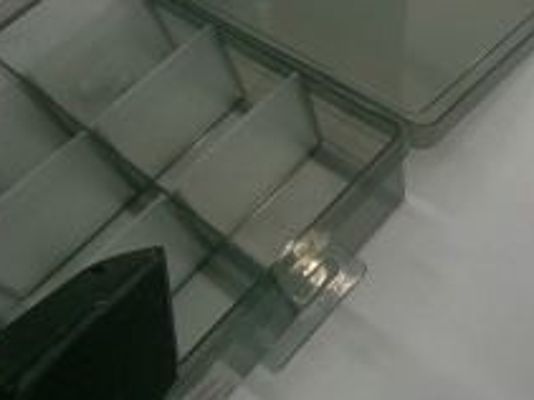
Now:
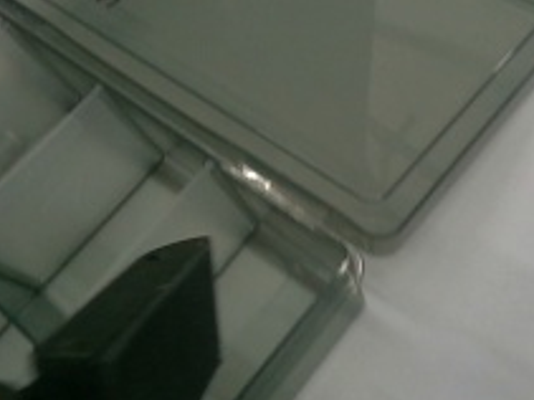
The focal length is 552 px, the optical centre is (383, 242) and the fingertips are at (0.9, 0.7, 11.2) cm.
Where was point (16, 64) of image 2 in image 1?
[139, 17]
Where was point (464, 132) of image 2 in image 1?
[485, 72]
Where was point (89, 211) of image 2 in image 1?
[184, 132]
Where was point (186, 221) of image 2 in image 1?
[262, 135]
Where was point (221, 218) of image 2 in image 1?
[292, 132]
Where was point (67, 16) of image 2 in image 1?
out of view
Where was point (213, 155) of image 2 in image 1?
[296, 69]
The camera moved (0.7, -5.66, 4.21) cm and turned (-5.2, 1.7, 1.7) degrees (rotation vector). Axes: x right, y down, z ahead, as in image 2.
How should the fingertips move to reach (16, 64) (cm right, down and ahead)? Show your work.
Same point in image 1: (139, 17)
Lens distortion: small
Without the rotation = (139, 17) rotated by (5.2, -1.7, -1.7) degrees = (100, -39)
Disparity in y = -39 − 64 = -103 px
Pixels from centre = -39 − 242 = -281 px
Depth = (focal length × move down − pixels from centre × move ahead) ÷ disparity = (552 × (-5.66) − (-281) × 4.21) ÷ (-103) = (-3124.32 − (-1183.01)) ÷ (-103) = -1941.31 ÷ (-103) = 18.8 cm
Right of the camera = (x − centre x) × depth ÷ focal length = (16 − 383) × 18.8 ÷ 552 = -12.5 cm
Down from the camera = (y − centre y) × depth ÷ focal length = (64 − 242) × 18.8 ÷ 552 = -6.1 cm
Offset = (right, down, depth) − fingertips = (-12.5, -6.1, 18.8) − (0.9, 0.7, 11.2) = (-13.4, -6.8, 7.6) cm
Would the fingertips close on that exact spot? no
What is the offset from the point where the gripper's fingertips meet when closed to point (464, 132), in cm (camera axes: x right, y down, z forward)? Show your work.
Same point in image 1: (485, 72)
Lens distortion: small
Without the rotation = (485, 72) rotated by (5.2, -1.7, -1.7) degrees = (465, 14)
Disparity in y = 14 − 132 = -118 px
Pixels from centre = 14 − 242 = -228 px
Depth = (focal length × move down − pixels from centre × move ahead) ÷ disparity = (552 × (-5.66) − (-228) × 4.21) ÷ (-118) = (-3124.32 − (-959.88)) ÷ (-118) = -2164.44 ÷ (-118) = 18.3 cm
Right of the camera = (x − centre x) × depth ÷ focal length = (464 − 383) × 18.3 ÷ 552 = 2.7 cm
Down from the camera = (y − centre y) × depth ÷ focal length = (132 − 242) × 18.3 ÷ 552 = -3.6 cm
Offset = (right, down, depth) − fingertips = (2.7, -3.6, 18.3) − (0.9, 0.7, 11.2) = (1.8, -4.3, 7.1) cm
Would the fingertips close on that exact spot? no
